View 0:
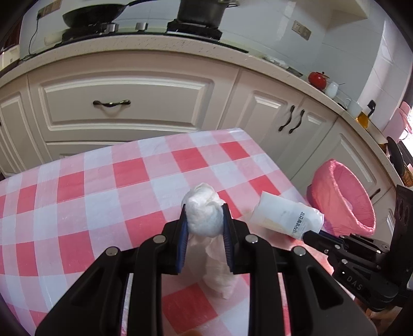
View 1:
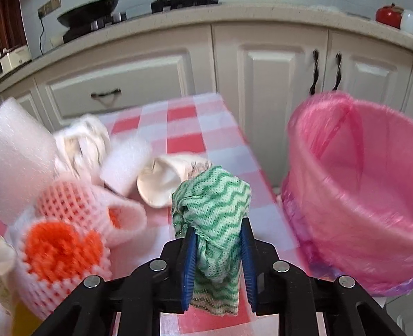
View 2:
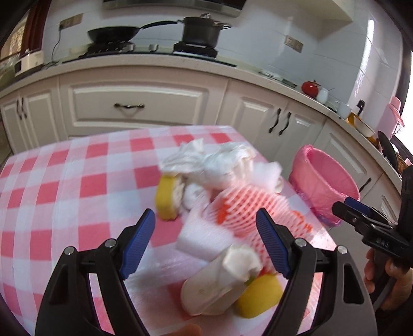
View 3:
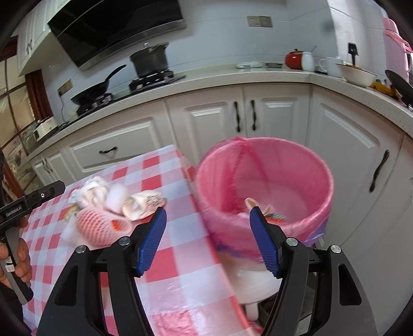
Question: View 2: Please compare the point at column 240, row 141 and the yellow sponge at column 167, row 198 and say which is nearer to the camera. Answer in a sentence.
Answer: From the camera's viewpoint, the closer of the point at column 240, row 141 and the yellow sponge at column 167, row 198 is the yellow sponge at column 167, row 198.

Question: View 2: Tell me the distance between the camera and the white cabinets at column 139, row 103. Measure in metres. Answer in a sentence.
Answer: From the lens, the white cabinets at column 139, row 103 are about 0.547m away.

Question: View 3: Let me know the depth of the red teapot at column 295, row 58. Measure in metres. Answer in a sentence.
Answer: In camera coordinates, the red teapot at column 295, row 58 has a depth of 0.633m.

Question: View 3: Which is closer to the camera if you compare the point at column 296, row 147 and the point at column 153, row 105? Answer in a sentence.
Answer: Looking at the point at column 296, row 147 and the point at column 153, row 105, what sits nearer the lens is the point at column 296, row 147.

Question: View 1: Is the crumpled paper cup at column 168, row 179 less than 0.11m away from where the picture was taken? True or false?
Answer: False

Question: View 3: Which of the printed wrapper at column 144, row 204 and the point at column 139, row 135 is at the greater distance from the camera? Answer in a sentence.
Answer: For the printed wrapper at column 144, row 204 versus the point at column 139, row 135, the deeper object is the point at column 139, row 135.

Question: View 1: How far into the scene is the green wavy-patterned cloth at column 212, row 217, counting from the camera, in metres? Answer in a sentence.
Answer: From where the picture was taken, the green wavy-patterned cloth at column 212, row 217 is about 0.105m away.

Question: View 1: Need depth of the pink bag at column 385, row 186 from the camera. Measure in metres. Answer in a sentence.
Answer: The camera is separated from the pink bag at column 385, row 186 by 0.271m.

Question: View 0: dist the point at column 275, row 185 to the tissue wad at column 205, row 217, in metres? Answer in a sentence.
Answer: The point at column 275, row 185 and the tissue wad at column 205, row 217 sit about 0.257m from each other.

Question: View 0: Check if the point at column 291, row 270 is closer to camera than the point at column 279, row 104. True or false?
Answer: True

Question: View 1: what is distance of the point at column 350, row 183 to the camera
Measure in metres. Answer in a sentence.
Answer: In camera coordinates, the point at column 350, row 183 has a depth of 0.320m.

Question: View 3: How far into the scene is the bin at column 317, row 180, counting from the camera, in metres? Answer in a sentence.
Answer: The bin at column 317, row 180 appears at a camera distance of 0.248m.

